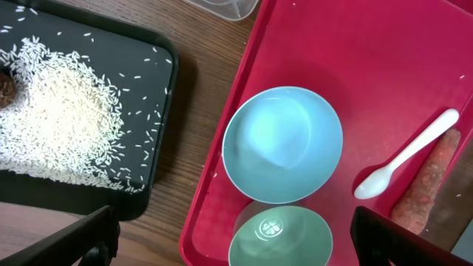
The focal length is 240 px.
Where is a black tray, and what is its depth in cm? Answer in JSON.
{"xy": [25, 191], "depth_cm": 24.3}
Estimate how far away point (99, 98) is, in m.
0.240
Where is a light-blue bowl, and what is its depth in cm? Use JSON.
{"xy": [283, 139], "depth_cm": 27.7}
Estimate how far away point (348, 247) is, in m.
0.338
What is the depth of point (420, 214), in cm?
29.3
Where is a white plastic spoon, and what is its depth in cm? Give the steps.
Pixel: (373, 185)
Opposite edges: (359, 199), (453, 109)
Size in the image = sqrt((453 - 359)^2 + (199 - 109)^2) = 130 px
Actual size: about 15.7 cm
Depth = focal length * actual size / size in the image = 240 * 15.7 / 130 = 29.0 cm
